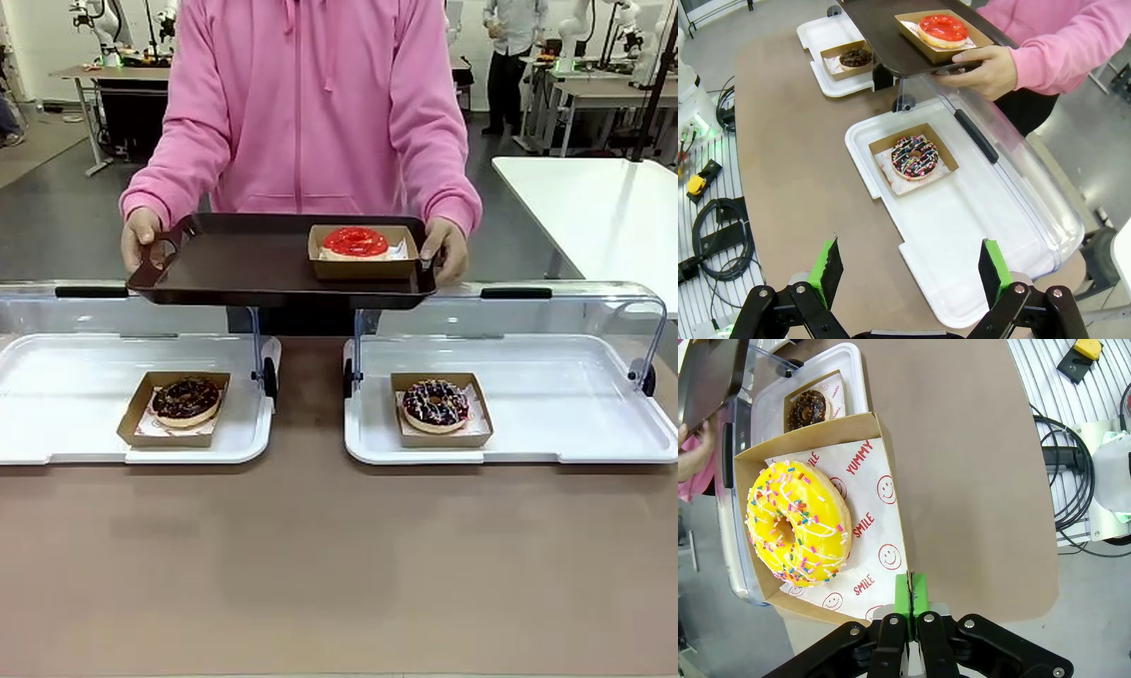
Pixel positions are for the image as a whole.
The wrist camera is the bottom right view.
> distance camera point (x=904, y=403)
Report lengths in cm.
40.0 cm.
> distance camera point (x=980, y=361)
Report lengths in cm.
35.3 cm.
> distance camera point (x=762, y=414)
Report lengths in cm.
50.8 cm.
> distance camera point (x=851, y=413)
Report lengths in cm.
41.1 cm.
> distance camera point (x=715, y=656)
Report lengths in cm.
223.8 cm.
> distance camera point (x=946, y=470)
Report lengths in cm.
38.3 cm.
